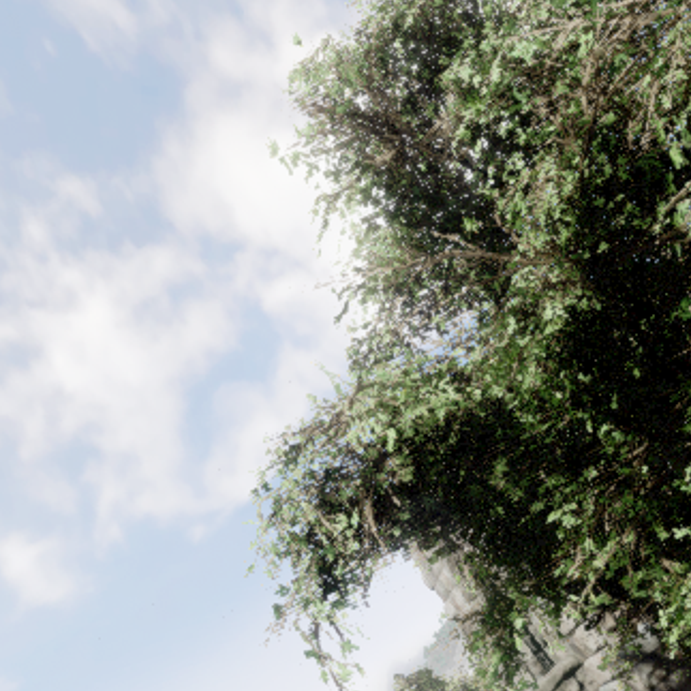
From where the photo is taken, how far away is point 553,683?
30.3 feet

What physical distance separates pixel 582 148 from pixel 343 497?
2.63 meters

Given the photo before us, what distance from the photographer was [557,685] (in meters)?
9.22

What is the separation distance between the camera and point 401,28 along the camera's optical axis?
6.56m

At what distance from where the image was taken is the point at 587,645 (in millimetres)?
8802

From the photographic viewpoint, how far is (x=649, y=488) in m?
4.07

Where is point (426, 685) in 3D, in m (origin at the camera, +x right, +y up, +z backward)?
(2.51, -10.37, -19.22)

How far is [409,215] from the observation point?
635cm

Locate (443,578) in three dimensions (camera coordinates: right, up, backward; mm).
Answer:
(2104, -4953, -13639)

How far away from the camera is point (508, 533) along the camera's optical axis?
617cm

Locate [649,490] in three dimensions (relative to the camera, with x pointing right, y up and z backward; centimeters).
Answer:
(188, -91, -400)

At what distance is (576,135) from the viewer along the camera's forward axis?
3.66 meters

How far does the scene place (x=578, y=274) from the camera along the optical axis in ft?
12.8
